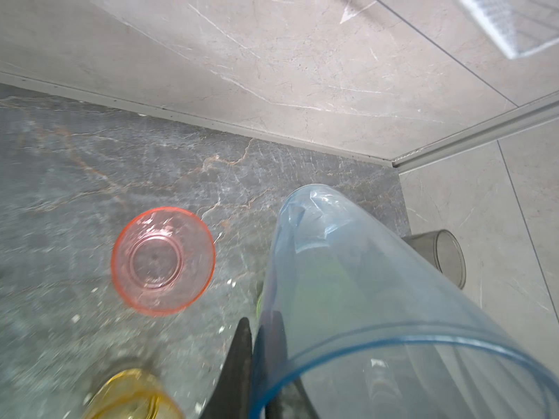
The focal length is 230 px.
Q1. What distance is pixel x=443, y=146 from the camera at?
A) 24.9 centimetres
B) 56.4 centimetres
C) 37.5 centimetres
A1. B) 56.4 centimetres

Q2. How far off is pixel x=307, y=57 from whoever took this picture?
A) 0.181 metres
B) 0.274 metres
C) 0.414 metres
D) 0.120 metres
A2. B) 0.274 metres

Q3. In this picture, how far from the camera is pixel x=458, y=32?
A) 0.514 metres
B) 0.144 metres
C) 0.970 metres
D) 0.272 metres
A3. D) 0.272 metres

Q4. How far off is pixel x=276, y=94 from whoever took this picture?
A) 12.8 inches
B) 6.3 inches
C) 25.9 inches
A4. A) 12.8 inches

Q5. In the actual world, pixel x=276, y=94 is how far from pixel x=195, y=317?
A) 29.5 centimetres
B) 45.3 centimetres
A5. A) 29.5 centimetres

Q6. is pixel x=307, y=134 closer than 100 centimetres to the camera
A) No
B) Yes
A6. B) Yes

